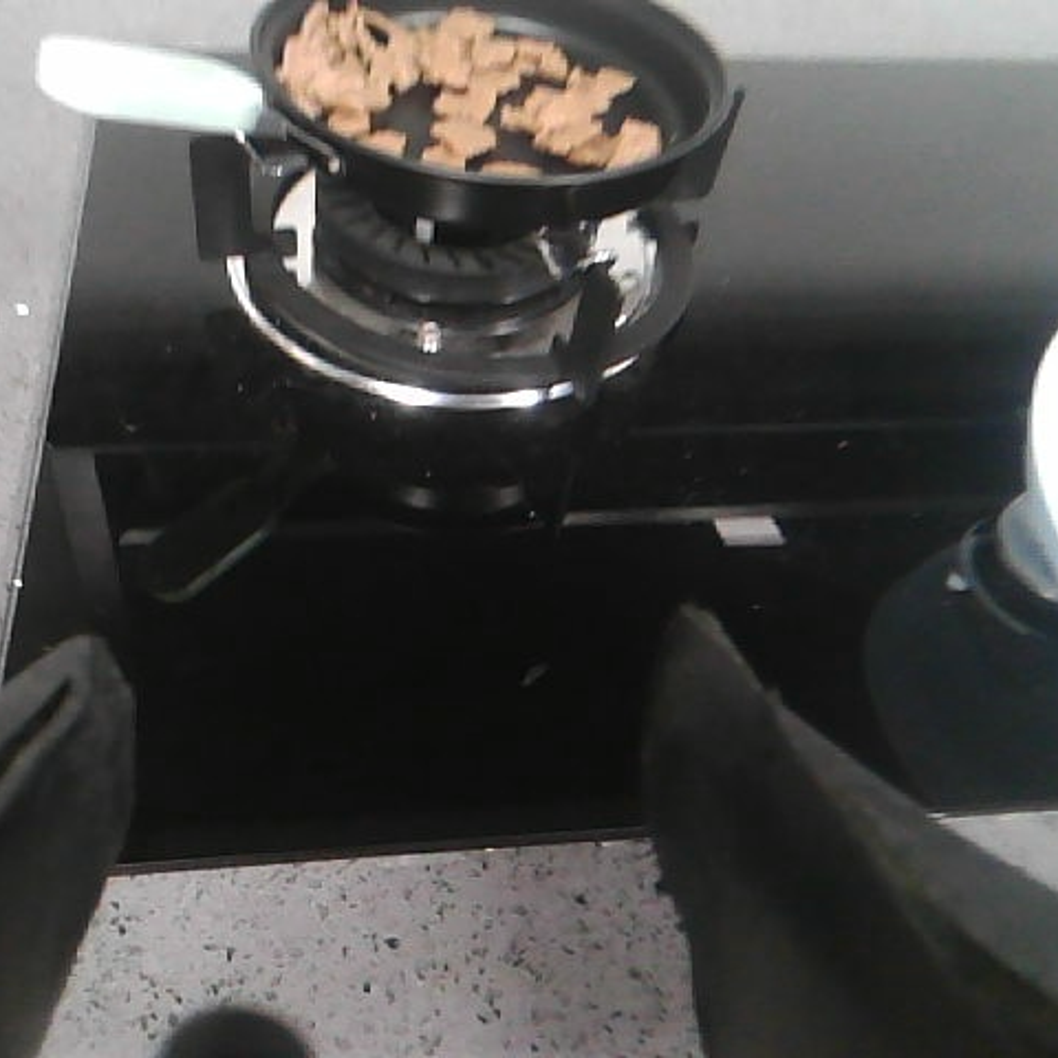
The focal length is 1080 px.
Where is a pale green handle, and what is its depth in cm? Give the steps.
Position in the image: (100, 78)
Opposite edges: (35, 69), (262, 102)
Size in the image = √((262 - 35)² + (102 - 69)²) = 229 px
True size ≈ 6.1 cm
Distance = focal length × true size / size in the image = 1080 × 6.1 / 229 = 28.8 cm
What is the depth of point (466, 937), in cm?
26.1
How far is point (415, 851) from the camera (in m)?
0.27
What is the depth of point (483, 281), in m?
0.38
